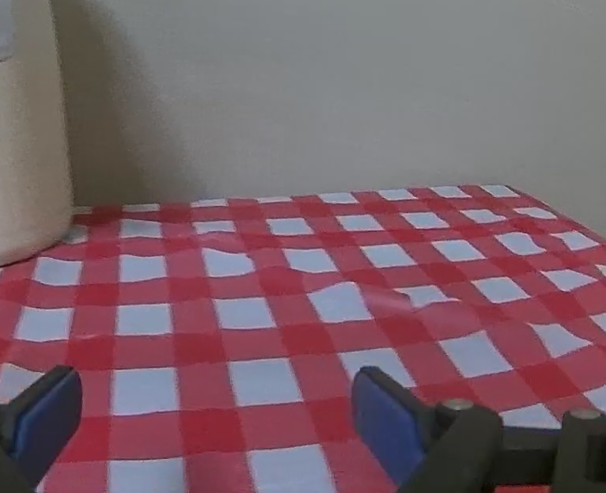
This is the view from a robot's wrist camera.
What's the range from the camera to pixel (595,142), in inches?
24.4 in.

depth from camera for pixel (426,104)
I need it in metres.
0.544 m.

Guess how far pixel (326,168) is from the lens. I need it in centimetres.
54.0 cm.

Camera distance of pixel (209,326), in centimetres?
31.5 cm.

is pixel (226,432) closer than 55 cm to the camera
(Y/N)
Y.

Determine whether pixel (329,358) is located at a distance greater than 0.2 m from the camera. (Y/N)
Y.

